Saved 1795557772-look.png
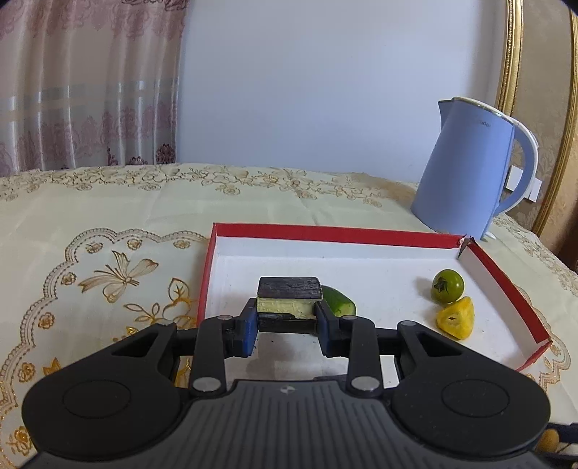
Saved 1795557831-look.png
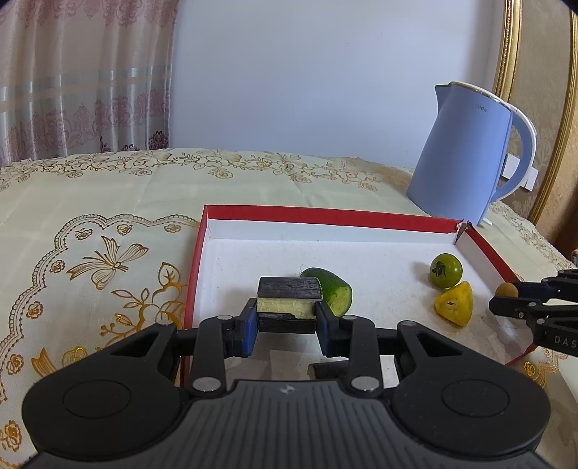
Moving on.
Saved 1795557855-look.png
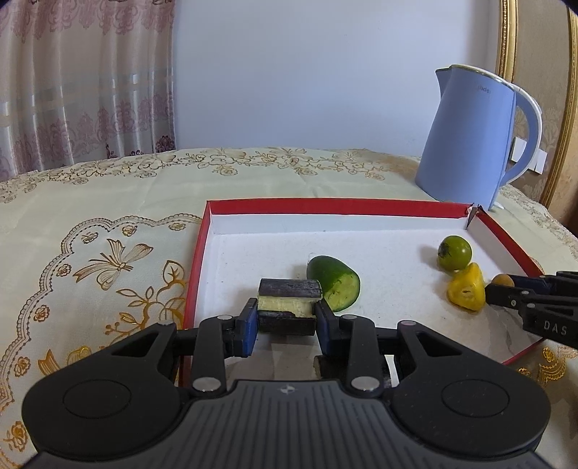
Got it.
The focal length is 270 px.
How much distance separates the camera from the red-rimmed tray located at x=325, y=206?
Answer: 257 millimeters
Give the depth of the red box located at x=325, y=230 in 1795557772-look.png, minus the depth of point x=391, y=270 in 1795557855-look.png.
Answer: 43 millimeters
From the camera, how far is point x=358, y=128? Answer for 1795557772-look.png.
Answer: 938 millimeters
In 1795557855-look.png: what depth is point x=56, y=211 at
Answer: 259 millimeters
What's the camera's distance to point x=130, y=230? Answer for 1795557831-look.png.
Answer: 241 millimeters
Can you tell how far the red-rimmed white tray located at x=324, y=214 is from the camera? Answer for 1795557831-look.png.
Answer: 265 millimeters
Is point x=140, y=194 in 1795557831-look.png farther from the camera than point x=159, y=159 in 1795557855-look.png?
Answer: No
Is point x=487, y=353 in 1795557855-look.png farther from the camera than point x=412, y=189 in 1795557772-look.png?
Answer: No
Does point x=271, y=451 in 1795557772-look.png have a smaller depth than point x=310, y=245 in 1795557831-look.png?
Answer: Yes
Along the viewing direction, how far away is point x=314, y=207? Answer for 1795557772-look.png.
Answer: 391 millimeters
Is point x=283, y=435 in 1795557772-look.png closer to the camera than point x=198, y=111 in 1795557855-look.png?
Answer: Yes
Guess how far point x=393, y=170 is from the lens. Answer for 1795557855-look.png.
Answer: 463 millimeters
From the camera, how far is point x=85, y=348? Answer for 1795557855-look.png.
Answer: 133 millimeters
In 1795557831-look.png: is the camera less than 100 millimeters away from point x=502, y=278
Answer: No
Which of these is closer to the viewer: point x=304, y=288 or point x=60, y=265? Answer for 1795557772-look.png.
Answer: Point x=304, y=288
